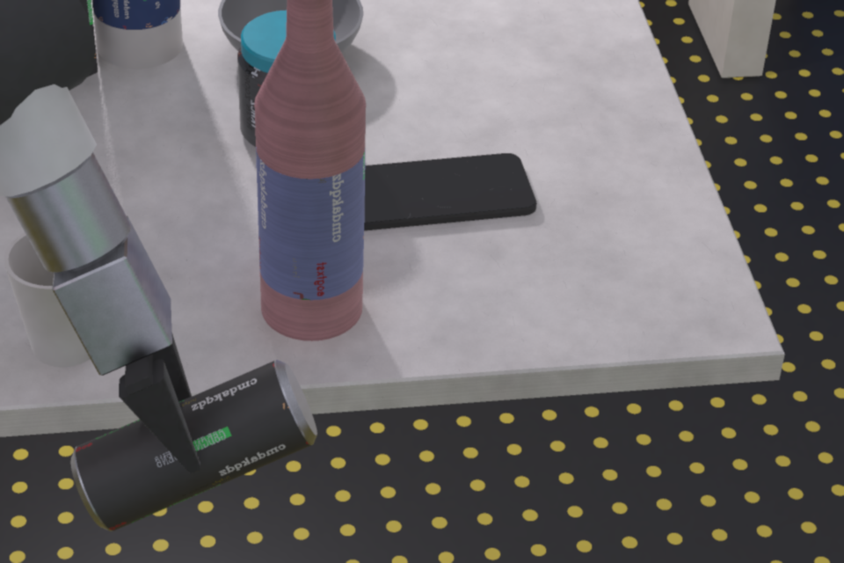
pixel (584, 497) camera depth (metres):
2.35
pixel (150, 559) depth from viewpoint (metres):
2.25
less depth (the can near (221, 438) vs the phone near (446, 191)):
can
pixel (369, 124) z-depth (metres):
1.58
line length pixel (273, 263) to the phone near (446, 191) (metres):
0.21
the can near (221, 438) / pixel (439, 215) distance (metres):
0.47
